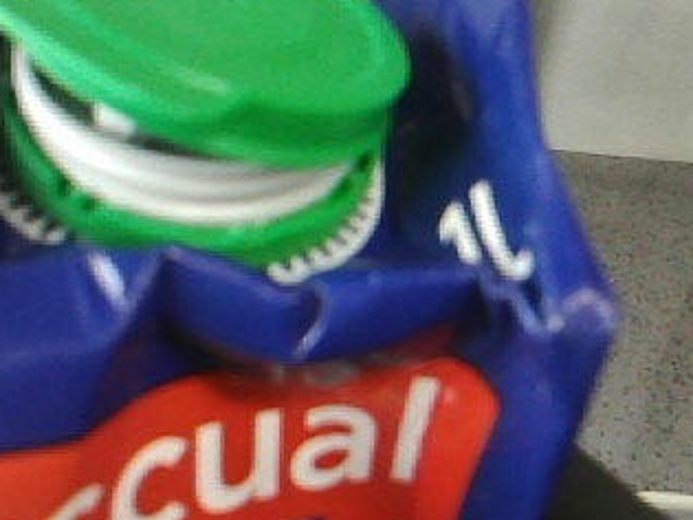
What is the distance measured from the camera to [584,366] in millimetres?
68

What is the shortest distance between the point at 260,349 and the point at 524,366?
0.017m

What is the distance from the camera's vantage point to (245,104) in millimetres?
67

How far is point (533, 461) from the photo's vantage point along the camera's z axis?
73mm

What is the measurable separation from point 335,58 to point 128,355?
25 millimetres

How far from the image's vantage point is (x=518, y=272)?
70mm

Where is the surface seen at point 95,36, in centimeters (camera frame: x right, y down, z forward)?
(-1.6, -1.4, 6.7)

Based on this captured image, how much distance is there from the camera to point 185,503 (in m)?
0.073

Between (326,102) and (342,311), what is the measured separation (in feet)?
0.045

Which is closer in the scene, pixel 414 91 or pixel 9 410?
pixel 9 410

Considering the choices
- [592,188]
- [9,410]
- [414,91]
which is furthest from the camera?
[592,188]

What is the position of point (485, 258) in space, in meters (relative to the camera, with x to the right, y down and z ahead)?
(0.009, 0.000, 0.072)

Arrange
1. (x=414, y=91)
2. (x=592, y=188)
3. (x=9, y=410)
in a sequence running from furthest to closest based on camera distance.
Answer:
1. (x=592, y=188)
2. (x=414, y=91)
3. (x=9, y=410)

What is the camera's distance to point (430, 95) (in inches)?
3.19

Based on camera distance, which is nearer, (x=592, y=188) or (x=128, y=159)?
(x=128, y=159)

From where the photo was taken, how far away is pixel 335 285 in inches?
2.64

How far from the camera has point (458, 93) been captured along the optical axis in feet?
0.258

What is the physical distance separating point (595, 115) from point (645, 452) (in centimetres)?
24.0

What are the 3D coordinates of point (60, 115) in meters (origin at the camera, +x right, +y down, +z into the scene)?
(-0.018, -0.009, 0.068)

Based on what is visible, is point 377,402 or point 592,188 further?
point 592,188

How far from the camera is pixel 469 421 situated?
0.247 ft
